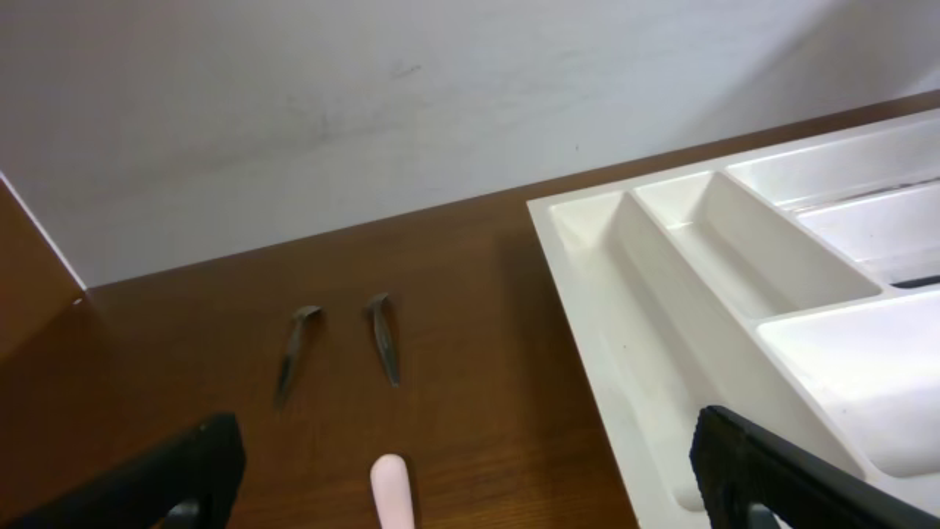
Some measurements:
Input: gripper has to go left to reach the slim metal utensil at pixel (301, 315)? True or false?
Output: True
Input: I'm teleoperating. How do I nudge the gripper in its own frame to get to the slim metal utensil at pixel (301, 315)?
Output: Left by 6.5 inches, down by 6.8 inches, forward by 12.7 inches
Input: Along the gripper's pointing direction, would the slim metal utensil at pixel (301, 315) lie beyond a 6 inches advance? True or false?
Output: True
